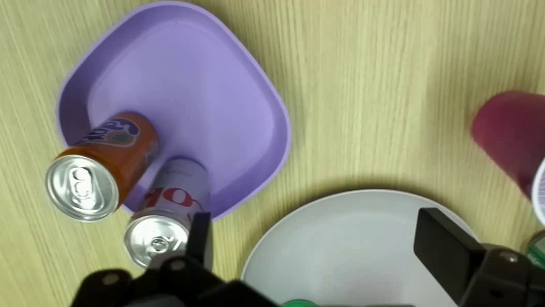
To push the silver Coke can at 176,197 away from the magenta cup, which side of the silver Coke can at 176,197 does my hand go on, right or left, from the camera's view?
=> Right.
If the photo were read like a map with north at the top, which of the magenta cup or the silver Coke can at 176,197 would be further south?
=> The silver Coke can.
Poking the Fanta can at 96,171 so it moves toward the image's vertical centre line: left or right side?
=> Left.
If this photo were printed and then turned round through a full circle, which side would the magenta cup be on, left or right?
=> Right.
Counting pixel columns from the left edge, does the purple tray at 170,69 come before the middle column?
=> Yes.
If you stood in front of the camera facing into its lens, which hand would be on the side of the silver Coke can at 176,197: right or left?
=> Right.
